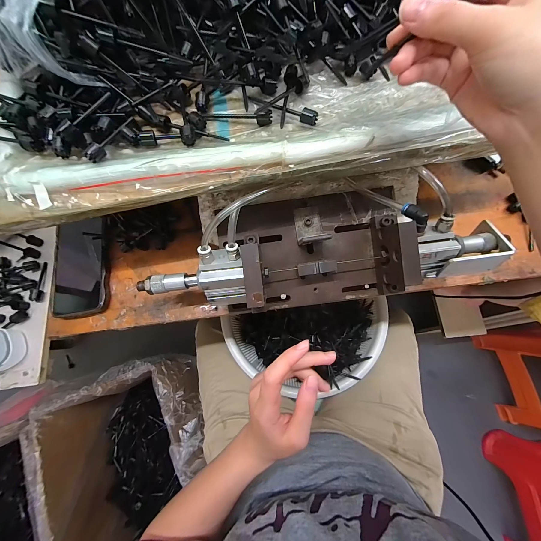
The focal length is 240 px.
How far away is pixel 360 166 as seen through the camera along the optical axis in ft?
0.83

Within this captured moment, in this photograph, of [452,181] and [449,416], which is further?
[449,416]

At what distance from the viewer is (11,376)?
342 mm

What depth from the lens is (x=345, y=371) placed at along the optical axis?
50.6 cm

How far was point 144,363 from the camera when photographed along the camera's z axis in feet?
1.92

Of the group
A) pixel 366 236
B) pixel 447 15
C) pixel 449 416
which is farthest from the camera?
pixel 449 416

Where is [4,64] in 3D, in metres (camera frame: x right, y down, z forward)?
(-0.280, -0.217, 0.252)

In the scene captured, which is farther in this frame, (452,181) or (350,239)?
(452,181)

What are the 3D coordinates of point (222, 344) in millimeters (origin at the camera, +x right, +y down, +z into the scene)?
(-104, 159, 516)

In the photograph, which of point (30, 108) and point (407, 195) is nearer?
point (30, 108)

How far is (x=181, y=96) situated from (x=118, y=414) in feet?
3.05

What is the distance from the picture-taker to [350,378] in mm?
484

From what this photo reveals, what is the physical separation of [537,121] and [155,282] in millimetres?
355

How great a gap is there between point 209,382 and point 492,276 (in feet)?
1.71

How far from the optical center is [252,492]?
311 millimetres

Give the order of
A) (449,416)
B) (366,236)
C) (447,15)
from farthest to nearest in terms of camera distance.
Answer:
(449,416) > (366,236) > (447,15)

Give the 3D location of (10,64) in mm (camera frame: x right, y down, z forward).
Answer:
(-272, -216, 251)

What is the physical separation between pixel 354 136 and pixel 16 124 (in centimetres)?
35.1

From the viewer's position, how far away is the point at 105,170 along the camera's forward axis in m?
0.24

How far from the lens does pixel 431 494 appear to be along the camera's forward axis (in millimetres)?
365

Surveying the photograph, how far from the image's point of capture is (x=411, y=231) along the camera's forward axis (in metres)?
0.26

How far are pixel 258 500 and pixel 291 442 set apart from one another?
0.523ft

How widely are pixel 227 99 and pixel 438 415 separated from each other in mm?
1210
